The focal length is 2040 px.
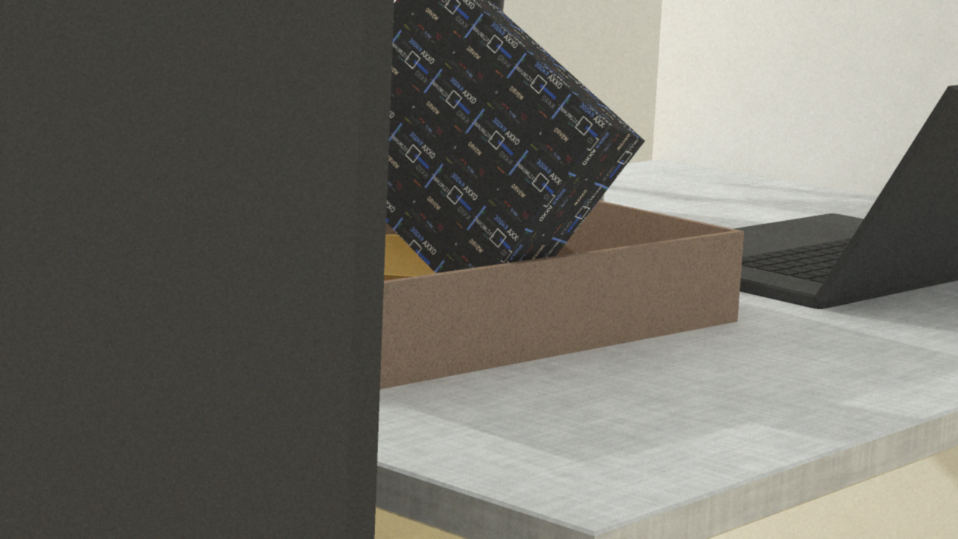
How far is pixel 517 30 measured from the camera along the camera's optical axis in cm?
155.2

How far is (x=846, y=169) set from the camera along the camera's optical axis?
2.353m

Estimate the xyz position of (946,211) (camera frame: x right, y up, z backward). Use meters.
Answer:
(0.401, 0.050, -1.750)

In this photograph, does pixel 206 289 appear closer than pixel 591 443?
Yes

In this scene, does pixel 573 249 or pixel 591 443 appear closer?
pixel 591 443

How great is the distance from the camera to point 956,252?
1826 mm

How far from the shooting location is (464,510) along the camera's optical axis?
1.196m

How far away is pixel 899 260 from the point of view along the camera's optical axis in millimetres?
1760

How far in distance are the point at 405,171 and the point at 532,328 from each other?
0.155 meters

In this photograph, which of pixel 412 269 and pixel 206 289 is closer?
pixel 206 289

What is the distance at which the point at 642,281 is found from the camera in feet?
5.164

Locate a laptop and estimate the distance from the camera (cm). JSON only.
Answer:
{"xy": [885, 241], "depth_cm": 171.3}

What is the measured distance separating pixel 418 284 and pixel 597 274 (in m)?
0.180

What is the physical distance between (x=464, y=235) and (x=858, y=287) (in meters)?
0.416

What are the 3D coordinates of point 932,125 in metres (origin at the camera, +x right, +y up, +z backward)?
(0.360, 0.114, -1.620)

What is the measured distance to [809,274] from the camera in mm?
1804

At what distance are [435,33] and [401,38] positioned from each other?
31mm

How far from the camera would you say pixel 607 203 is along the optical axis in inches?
68.90
